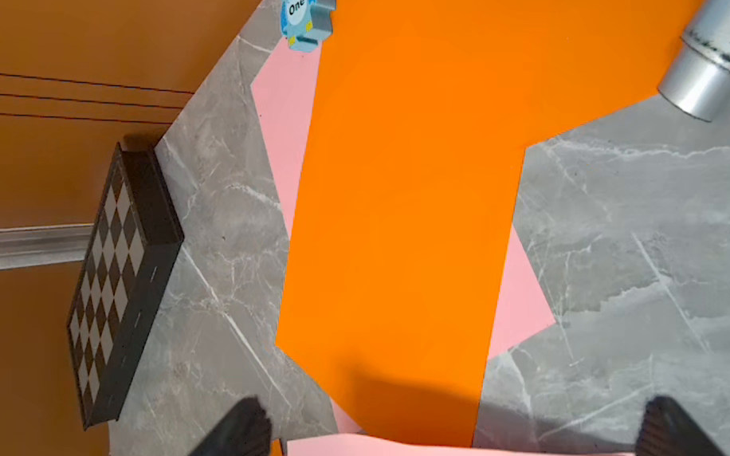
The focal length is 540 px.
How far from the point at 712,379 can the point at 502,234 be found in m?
0.12

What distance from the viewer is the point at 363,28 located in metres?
0.38

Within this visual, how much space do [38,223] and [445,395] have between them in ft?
2.53

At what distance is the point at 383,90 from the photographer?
36.8 centimetres

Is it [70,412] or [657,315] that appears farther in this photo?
[70,412]

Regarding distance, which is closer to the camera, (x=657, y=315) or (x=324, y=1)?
(x=657, y=315)

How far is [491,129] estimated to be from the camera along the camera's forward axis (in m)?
0.29

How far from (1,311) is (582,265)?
0.89 metres

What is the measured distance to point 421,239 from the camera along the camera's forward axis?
34.7cm

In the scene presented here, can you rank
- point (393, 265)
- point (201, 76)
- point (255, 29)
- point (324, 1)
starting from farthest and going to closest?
point (201, 76), point (255, 29), point (324, 1), point (393, 265)

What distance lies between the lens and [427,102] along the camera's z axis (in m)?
0.33

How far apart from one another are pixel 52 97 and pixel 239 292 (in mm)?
285

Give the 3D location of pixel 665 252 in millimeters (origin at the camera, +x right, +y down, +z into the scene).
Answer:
(132, 10, 223)

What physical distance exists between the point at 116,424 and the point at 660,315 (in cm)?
78.5

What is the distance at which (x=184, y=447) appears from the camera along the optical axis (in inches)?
25.74

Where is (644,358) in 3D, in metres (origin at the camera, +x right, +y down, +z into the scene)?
(0.126, 0.054, 0.235)

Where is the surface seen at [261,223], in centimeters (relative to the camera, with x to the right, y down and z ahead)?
(-8.7, -0.8, 50.9)

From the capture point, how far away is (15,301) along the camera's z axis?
2.982ft

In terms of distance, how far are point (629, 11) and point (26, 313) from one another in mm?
934

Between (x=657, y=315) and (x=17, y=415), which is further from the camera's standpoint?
(x=17, y=415)

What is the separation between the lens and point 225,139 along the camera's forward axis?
56.5 centimetres

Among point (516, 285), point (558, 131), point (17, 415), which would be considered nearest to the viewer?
point (558, 131)

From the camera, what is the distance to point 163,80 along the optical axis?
2.049 ft
